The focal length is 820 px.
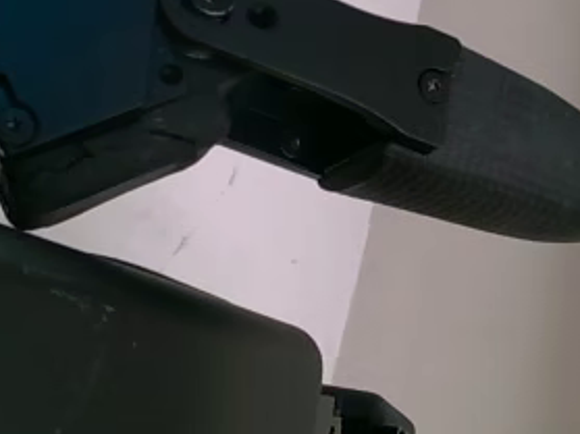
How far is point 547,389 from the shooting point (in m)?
0.521

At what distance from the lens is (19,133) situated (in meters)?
0.074

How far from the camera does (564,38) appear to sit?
0.565m

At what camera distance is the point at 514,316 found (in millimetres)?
537

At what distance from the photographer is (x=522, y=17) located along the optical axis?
22.57 inches

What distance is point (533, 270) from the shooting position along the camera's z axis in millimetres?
541

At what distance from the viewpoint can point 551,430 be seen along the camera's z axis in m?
0.514

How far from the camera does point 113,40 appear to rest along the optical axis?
0.079 m
